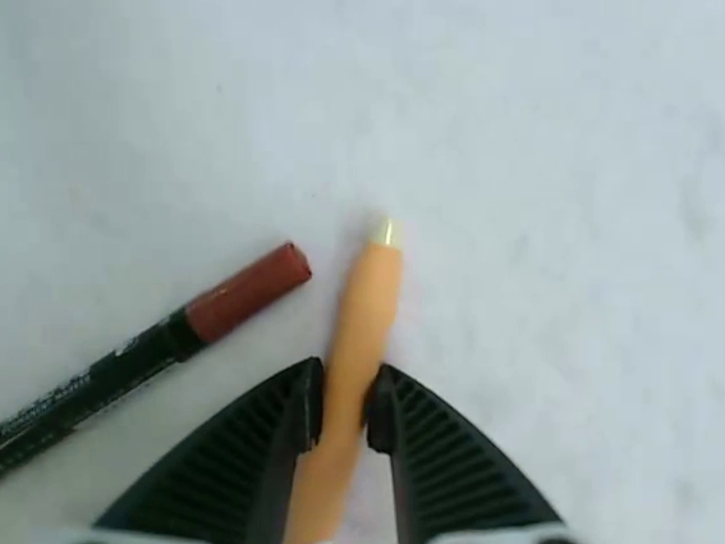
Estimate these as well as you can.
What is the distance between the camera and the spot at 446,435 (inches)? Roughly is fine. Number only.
4
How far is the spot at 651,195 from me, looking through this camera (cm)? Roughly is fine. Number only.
14
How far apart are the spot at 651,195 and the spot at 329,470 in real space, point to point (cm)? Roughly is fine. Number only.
10
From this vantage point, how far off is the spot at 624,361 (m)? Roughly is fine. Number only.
0.15
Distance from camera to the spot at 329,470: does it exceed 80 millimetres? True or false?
true
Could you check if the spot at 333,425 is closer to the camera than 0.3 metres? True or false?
true
